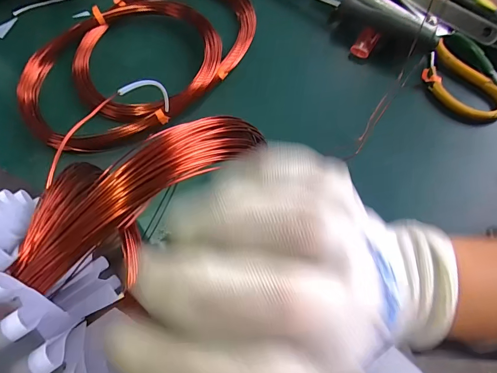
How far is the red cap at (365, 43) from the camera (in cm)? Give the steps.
Opposite edges: (374, 29), (356, 57)
True size ≈ 3.5 cm
Size in the image = √((374 − 356)² + (57 − 29)²) = 33 px
Focal length ≈ 340 px
Depth = focal length × true size ÷ size in the image = 340 × 3.5 ÷ 33 = 36.1 cm
